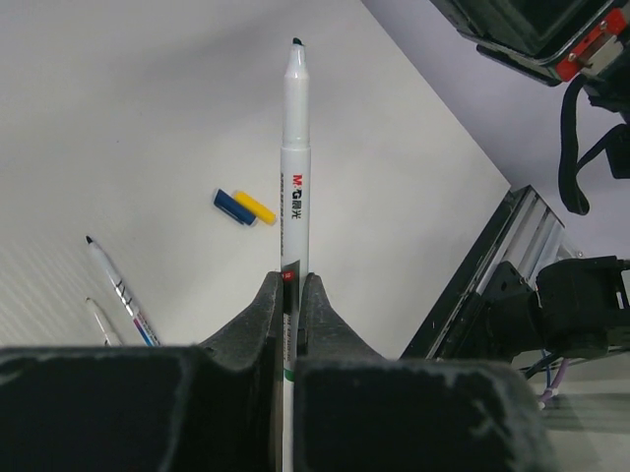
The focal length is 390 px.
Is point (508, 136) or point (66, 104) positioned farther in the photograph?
point (508, 136)

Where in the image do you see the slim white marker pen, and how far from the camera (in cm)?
[294,147], 12.1 cm

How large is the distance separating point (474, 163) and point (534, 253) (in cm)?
15.9

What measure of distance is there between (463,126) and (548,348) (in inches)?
14.51

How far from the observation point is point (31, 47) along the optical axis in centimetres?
31.6

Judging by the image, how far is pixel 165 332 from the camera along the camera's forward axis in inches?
11.27

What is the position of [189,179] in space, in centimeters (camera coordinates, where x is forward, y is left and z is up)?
(34.2, 11.1, 5.3)

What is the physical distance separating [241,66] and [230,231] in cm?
20.0

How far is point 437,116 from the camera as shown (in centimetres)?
58.2

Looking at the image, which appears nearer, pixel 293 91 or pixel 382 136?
pixel 293 91

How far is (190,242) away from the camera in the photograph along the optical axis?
32.1cm

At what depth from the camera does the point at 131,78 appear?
0.35m

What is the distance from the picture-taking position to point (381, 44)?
57.9 centimetres

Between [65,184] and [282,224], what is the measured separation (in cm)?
23.9

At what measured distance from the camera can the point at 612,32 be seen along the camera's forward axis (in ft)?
0.36

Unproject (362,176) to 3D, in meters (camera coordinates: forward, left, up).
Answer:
(0.452, -0.057, 0.073)

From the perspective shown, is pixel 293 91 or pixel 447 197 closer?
pixel 293 91

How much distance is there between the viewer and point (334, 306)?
1.207 ft
